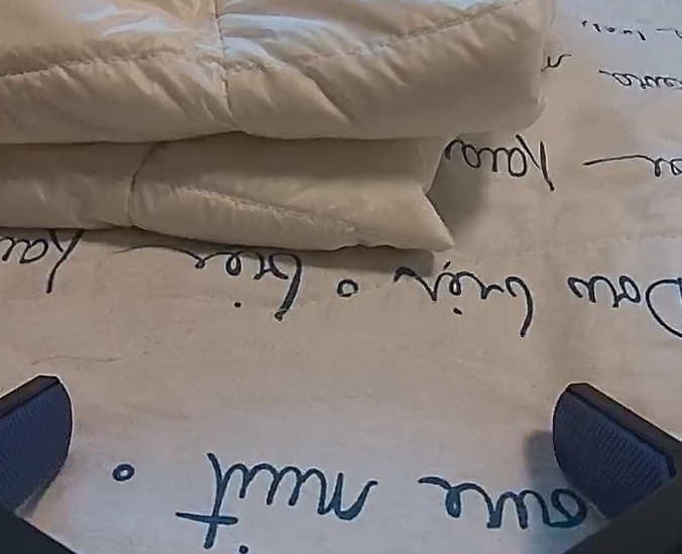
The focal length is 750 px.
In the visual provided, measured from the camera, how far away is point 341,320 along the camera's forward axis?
18.3 cm

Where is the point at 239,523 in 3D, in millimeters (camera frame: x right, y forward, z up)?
(-19, 139, -48)

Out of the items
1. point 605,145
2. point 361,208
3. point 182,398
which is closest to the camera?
point 182,398

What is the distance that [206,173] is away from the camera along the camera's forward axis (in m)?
0.188

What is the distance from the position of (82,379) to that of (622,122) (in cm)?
20.0

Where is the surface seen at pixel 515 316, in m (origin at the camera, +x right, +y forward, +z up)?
(0.043, 0.185, -0.010)

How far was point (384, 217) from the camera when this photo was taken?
0.186m

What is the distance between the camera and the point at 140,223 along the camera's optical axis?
0.643 feet

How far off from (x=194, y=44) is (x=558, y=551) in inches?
5.64

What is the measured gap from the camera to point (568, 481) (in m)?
0.145

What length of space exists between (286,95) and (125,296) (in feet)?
0.213

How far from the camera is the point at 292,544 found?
13.6 centimetres

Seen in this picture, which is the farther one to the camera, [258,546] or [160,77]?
[160,77]

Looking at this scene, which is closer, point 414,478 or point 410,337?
point 414,478

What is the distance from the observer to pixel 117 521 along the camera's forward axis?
13.8cm

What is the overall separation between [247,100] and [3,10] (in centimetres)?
7.4

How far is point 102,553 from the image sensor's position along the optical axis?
0.132m

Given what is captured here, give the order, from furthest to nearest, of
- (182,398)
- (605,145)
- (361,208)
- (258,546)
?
(605,145) > (361,208) > (182,398) > (258,546)

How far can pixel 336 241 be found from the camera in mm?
190

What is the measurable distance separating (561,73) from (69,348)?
21.1 cm

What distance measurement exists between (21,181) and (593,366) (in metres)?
0.157

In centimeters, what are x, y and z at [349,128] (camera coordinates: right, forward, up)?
(0.2, 17.7, 3.5)

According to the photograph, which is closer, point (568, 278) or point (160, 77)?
point (160, 77)
